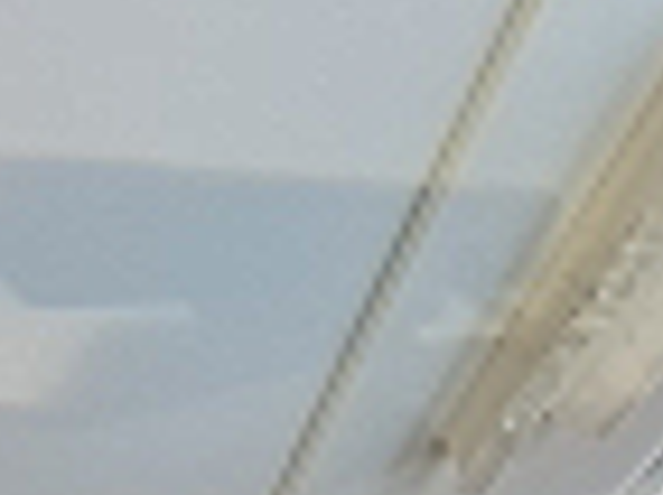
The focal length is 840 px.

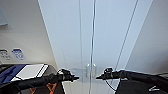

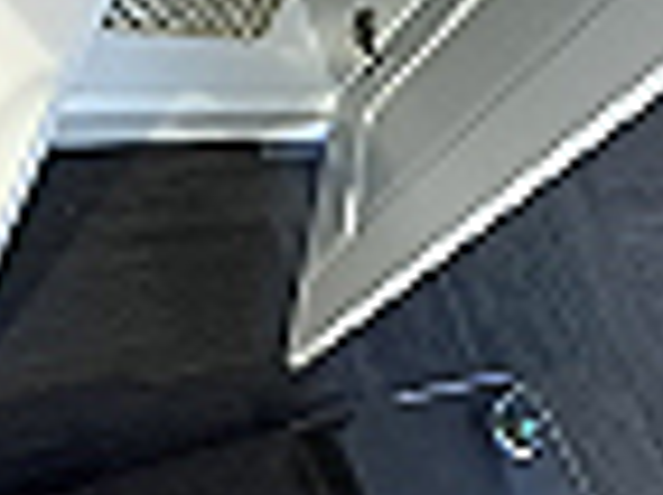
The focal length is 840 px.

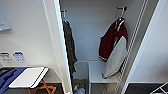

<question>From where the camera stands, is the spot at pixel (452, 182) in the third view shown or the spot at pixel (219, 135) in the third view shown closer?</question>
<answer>The spot at pixel (452, 182) in the third view shown</answer>
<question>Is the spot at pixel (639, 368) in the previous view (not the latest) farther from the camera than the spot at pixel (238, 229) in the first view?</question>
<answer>Yep</answer>
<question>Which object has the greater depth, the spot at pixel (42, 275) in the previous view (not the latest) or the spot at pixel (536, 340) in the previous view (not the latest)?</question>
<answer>The spot at pixel (536, 340) in the previous view (not the latest)</answer>
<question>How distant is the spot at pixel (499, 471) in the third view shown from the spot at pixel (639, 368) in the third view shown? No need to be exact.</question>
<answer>26 inches</answer>
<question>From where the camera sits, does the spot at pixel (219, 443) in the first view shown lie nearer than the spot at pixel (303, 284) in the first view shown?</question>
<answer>Nope</answer>
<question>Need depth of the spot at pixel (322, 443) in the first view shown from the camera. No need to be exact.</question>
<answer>12 inches</answer>
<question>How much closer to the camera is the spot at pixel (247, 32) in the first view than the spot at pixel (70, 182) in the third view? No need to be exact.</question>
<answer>33 inches</answer>
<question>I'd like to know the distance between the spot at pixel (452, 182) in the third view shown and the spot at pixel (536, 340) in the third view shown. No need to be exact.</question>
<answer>23 inches</answer>
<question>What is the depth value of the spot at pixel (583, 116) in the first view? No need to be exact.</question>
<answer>9 inches</answer>
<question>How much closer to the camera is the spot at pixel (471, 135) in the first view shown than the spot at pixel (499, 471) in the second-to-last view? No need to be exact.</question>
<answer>21 inches</answer>
